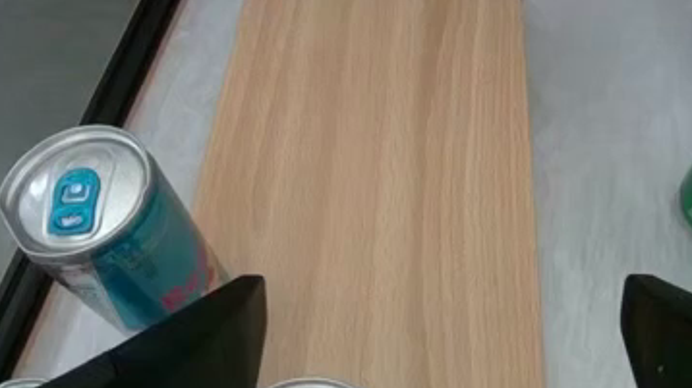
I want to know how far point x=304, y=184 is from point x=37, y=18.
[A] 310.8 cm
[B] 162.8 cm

B

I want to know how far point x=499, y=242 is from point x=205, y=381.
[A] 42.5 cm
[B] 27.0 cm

B

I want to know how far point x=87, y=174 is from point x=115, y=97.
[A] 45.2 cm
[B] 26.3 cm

B

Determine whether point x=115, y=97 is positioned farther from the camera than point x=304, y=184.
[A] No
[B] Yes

B

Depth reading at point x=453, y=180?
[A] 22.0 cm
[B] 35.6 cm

B

